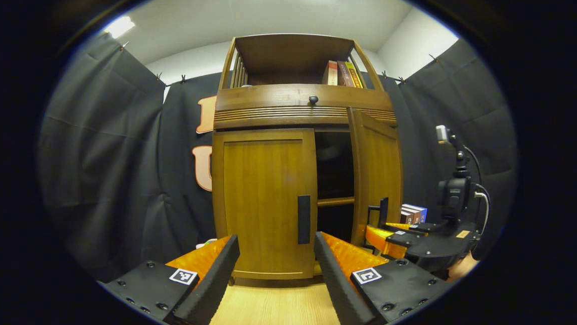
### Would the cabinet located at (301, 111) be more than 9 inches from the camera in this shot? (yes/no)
Yes.

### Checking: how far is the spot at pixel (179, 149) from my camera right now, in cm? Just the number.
90.3

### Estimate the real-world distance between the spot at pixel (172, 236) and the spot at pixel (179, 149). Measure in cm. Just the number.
68.5

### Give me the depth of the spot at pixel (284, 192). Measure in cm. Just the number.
40.2

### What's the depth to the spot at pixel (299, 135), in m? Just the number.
0.416

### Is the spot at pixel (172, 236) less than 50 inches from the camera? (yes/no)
Yes.

